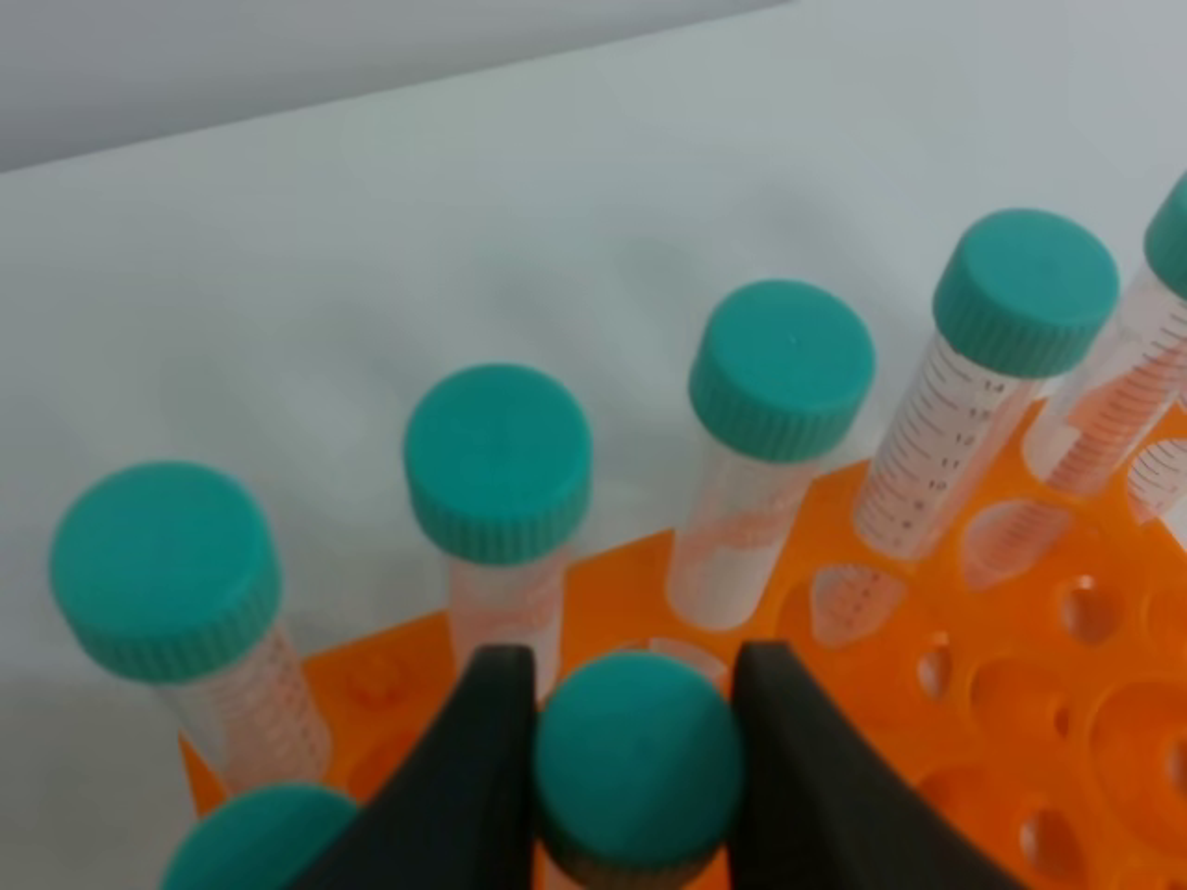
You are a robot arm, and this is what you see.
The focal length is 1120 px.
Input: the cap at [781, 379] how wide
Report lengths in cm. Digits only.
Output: 2.1
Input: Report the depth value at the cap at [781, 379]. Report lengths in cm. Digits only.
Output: 13.9
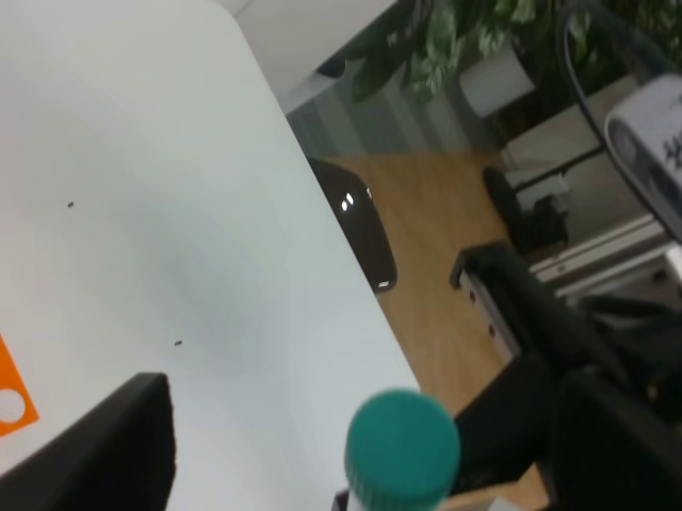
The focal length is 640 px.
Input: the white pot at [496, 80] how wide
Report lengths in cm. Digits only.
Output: 34.2
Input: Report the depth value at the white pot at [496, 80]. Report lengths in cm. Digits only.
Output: 366.0
